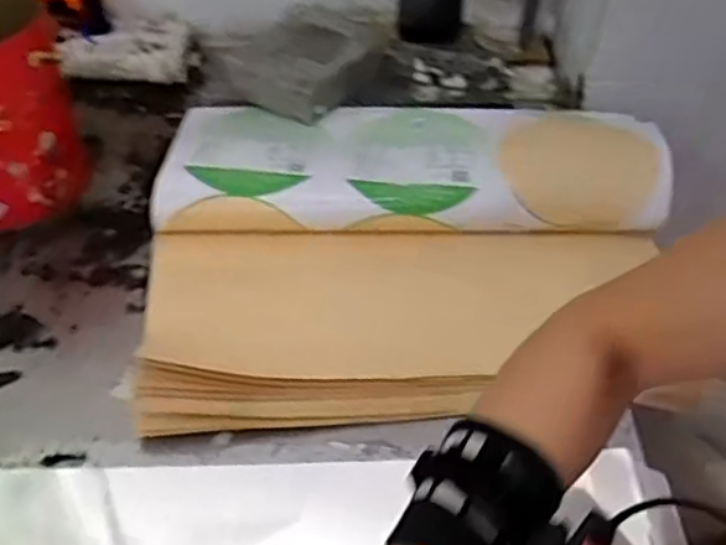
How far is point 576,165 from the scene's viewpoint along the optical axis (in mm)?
787

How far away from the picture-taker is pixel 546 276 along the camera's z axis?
2.363ft

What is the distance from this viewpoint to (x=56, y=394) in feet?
2.051

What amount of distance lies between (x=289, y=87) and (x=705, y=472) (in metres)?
0.676

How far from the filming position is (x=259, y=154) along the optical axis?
77.0cm

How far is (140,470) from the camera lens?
55.7 centimetres

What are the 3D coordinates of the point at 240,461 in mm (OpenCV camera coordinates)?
(-95, 147, 580)

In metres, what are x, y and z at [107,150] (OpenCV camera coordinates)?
(-0.288, -0.137, 0.862)

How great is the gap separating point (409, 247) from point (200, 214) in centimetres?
20.3

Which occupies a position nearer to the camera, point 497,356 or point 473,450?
point 473,450

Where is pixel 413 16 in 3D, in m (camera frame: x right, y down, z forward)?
(0.065, -0.330, 0.991)

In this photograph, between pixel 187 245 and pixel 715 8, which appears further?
pixel 715 8

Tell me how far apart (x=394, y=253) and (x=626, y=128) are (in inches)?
11.77

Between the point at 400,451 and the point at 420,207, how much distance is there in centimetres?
24.8

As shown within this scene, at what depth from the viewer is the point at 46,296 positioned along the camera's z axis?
27.77 inches

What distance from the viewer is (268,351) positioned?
26.72 inches

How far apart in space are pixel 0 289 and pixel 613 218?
1.955 feet

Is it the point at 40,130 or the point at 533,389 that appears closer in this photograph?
the point at 533,389

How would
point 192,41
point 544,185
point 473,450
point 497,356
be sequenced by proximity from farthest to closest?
point 192,41, point 544,185, point 497,356, point 473,450

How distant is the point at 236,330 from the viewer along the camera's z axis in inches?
26.66

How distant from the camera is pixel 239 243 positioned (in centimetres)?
72.2

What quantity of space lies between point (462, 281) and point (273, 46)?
0.337 m

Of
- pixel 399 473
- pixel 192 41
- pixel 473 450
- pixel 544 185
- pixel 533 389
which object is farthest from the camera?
pixel 192 41
